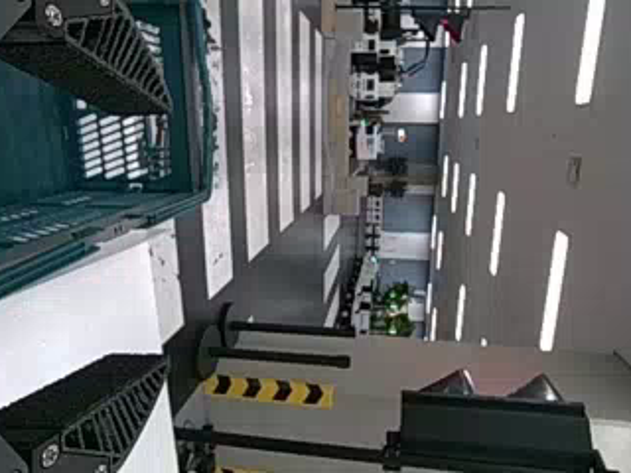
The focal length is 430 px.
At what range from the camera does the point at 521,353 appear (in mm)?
2937

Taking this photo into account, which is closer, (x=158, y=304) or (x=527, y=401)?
(x=527, y=401)

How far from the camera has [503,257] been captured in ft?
19.106

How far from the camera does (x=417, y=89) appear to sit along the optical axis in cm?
1133.9

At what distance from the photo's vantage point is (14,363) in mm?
416

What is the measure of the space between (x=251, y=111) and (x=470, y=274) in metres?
5.953

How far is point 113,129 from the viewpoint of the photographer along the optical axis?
1.506 feet

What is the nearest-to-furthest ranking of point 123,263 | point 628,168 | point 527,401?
point 123,263 → point 527,401 → point 628,168

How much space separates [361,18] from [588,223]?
4305 mm

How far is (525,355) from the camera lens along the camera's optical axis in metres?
2.895

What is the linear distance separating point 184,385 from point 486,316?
541.5 cm

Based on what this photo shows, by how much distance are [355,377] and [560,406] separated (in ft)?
4.185

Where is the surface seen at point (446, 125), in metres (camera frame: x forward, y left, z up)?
(10.849, -3.373, 2.868)

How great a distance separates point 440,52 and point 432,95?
45.29 inches

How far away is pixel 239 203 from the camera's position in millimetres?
3111

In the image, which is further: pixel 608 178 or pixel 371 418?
pixel 608 178

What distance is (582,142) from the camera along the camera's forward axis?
3561mm

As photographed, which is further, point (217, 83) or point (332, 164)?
point (332, 164)

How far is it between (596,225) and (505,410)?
230.7cm

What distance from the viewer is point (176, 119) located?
435 millimetres

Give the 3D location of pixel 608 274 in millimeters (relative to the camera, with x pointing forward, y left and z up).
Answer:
(3038, -2143, -282)

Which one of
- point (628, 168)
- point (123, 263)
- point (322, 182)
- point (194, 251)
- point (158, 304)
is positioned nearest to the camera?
point (123, 263)

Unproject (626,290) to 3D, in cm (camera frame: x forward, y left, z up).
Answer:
(280.4, -210.3, -36.7)
